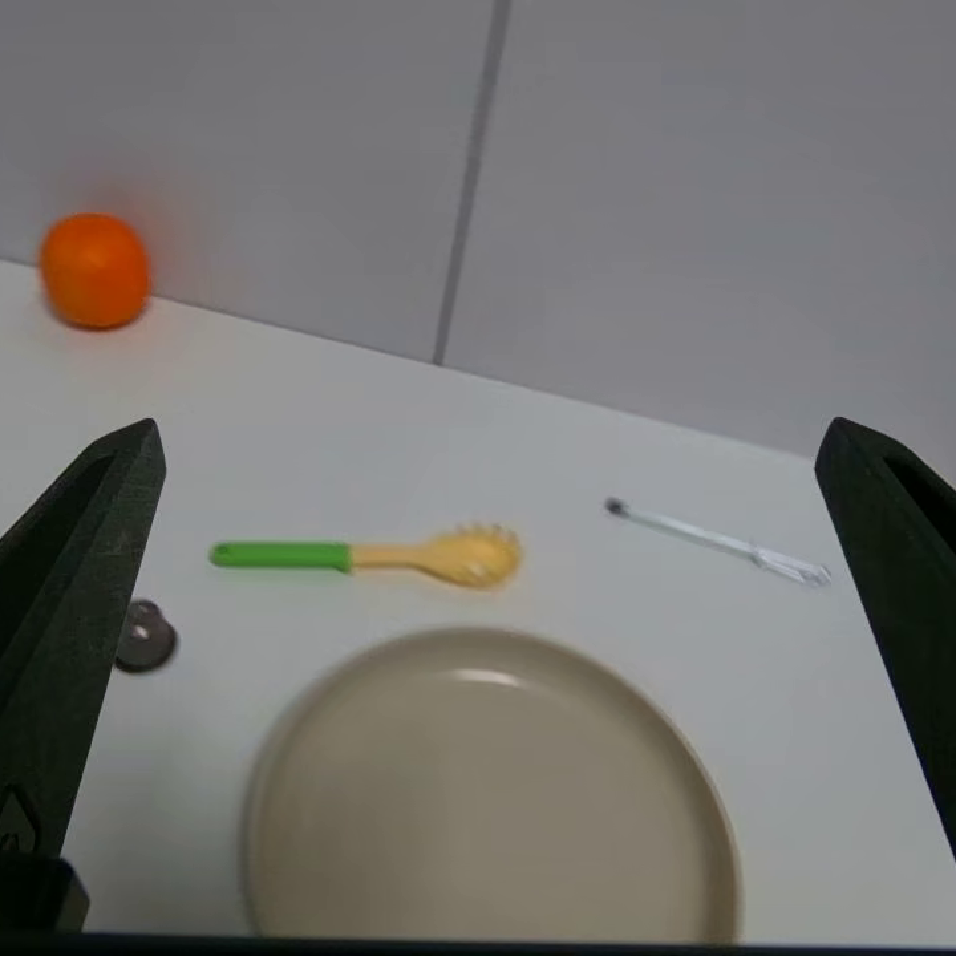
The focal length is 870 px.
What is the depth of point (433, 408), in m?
0.611
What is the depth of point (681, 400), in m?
0.612
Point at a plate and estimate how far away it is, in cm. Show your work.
Pixel: (486, 801)
Endpoints: (252, 781), (711, 788)
Size in the image = √((711 - 252)² + (788 - 781)²) = 459 px
True size ≈ 21.0 cm
Depth = focal length · true size / size in the image = 870 · 21.0 / 459 = 39.8 cm
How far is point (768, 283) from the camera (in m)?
0.528
